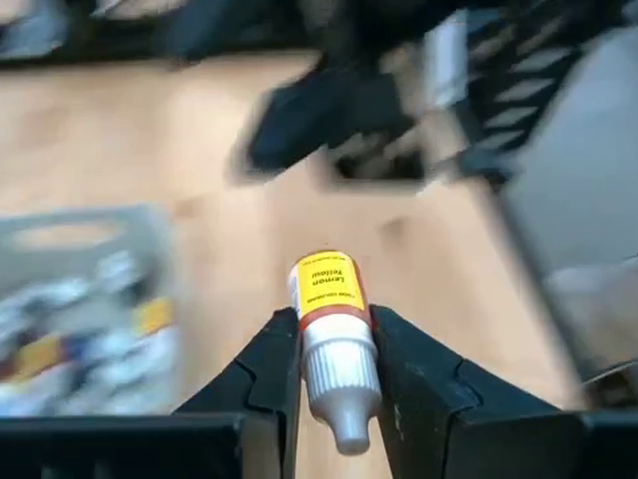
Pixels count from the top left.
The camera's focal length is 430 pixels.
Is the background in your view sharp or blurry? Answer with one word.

Blurry

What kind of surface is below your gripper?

It is a light, wood-coloured surface.

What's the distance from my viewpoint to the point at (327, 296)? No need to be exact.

The camera is 0.09 m from the point at (327, 296).

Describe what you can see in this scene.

A small bottle with a white ribbed cap and a yellow label reading "Lemon Yellow" is held between the dark fingers of my gripper. Behind it is a light wooden surface, with a grey container of jumbled small items on the left. Dark equipment is visible at the top and a grey object is on the right, all out of focus.

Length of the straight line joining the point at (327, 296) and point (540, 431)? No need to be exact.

They're about 0.05 m apart.

